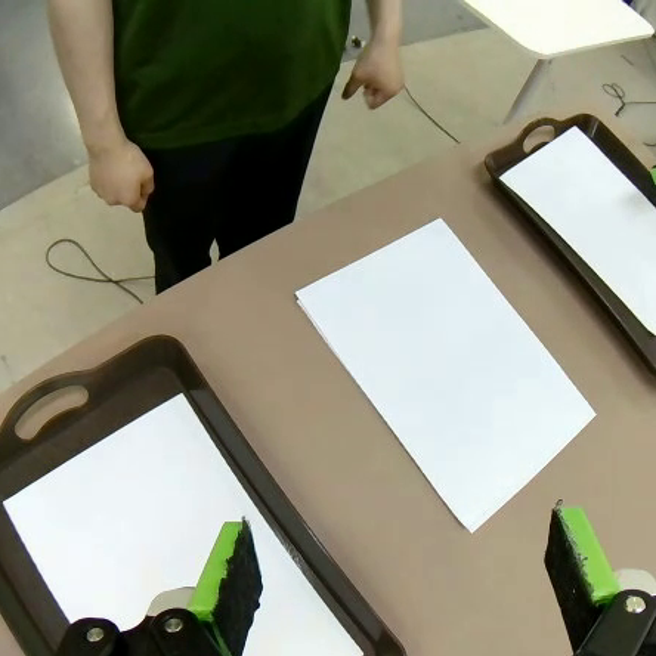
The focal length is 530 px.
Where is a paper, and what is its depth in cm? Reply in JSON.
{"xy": [452, 368], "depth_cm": 56.4}
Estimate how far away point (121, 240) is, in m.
1.49
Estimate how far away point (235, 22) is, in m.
0.49
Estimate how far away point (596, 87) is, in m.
2.32
